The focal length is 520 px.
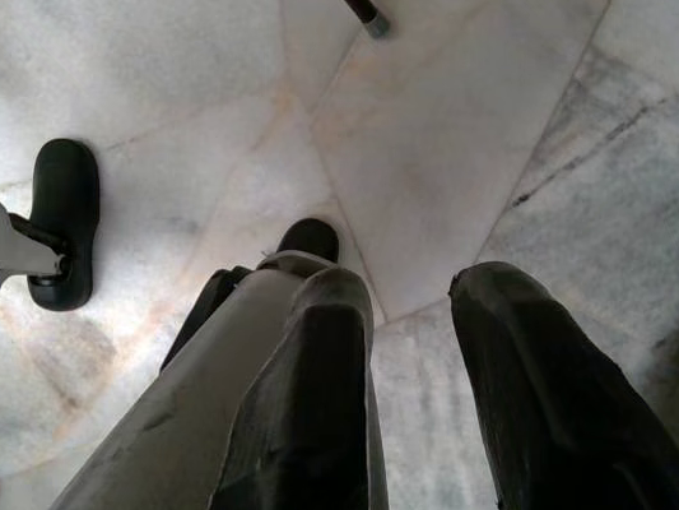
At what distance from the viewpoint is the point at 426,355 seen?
636 millimetres

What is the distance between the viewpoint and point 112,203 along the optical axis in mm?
604

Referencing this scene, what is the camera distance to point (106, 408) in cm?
64.4

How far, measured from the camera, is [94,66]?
22.21 inches

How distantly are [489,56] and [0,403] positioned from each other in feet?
2.391

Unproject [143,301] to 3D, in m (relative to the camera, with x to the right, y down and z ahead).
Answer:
(-0.238, 0.056, 0.623)

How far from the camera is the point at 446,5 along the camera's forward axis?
578mm

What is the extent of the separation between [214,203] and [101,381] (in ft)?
0.870

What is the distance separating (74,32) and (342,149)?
12.82 inches

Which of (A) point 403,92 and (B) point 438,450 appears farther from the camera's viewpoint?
(B) point 438,450

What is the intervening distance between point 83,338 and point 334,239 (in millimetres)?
331

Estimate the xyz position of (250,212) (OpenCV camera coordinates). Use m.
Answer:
(-0.106, -0.051, 0.609)

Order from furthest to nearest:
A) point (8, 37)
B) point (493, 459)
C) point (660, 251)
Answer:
point (660, 251) → point (8, 37) → point (493, 459)

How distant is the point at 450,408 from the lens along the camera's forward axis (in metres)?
0.648

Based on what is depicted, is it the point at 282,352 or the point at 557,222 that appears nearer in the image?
the point at 282,352

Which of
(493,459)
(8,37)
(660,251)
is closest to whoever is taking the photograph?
(493,459)

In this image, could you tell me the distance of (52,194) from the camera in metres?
0.575

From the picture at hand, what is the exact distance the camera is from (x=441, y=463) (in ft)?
2.159

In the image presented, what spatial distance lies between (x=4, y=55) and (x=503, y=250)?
0.614 meters

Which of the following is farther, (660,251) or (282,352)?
(660,251)

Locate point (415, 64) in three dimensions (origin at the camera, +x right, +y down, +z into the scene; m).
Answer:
(0.088, -0.221, 0.586)

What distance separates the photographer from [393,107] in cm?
59.2

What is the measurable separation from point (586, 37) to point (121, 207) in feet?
1.920
